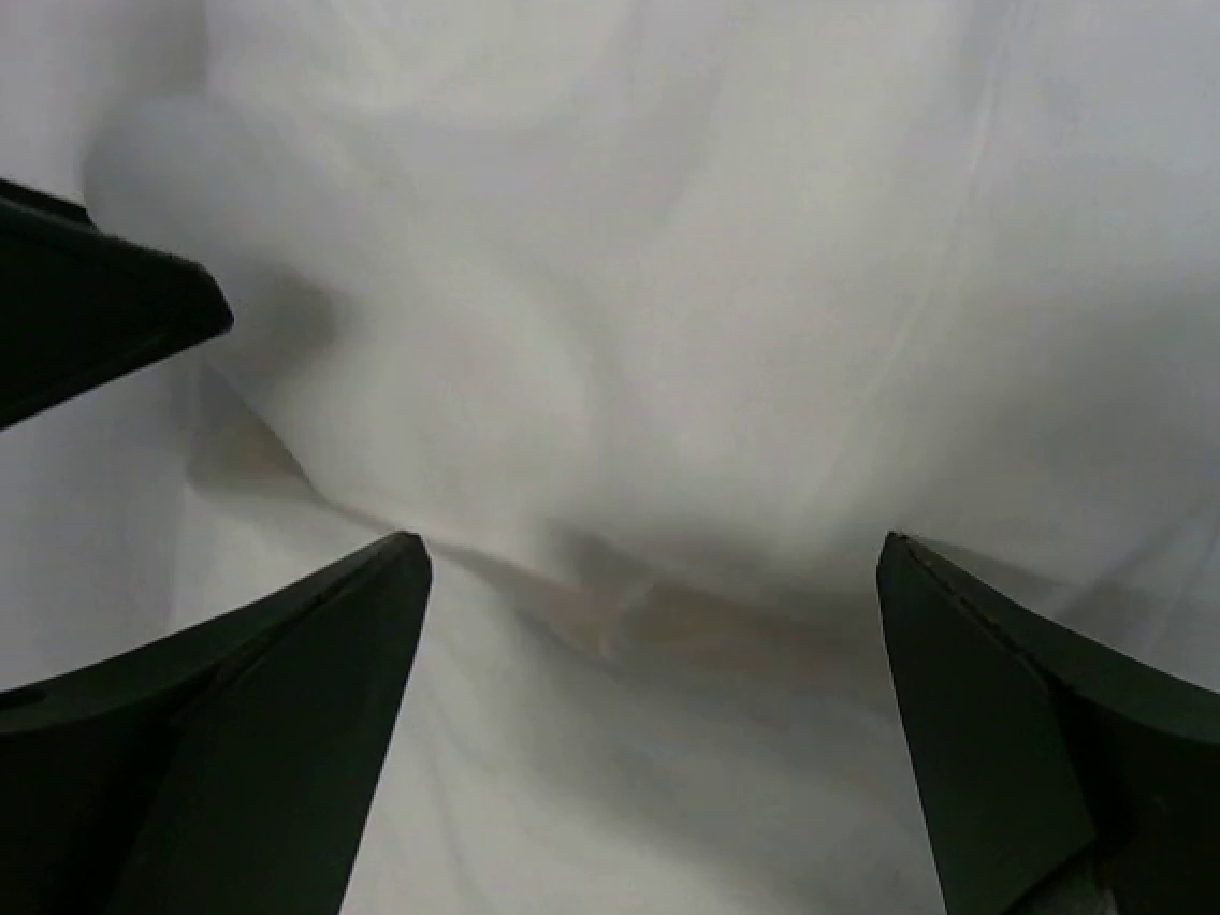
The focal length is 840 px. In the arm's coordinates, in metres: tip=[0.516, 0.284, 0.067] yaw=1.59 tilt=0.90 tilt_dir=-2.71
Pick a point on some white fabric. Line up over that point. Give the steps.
White fabric: at (660, 267)
Where the gripper would land: (745, 522)
Gap right in the picture: about -0.021 m
Gap up in the picture: about 0.057 m
Picture right, in the arm's axes = (cos(yaw), sin(yaw)) = (cos(1.59), sin(1.59)) = (-0.019, 1.000)
Picture up, in the arm's axes = (-sin(yaw), cos(yaw)) = (-1.000, -0.019)
Move = gap right * picture right + gap up * picture up = -0.021 * (-0.019, 1.000) + 0.057 * (-1.000, -0.019) = (-0.057, -0.022) m
Target = tip + move = (0.516, 0.284) + (-0.057, -0.022) = (0.459, 0.262) m
Length of the move = sqrt((-0.057)^2 + (-0.022)^2) = 0.061 m
Lined up to begin with (within 0.02 m)? 0.061 >= 0.02, so no
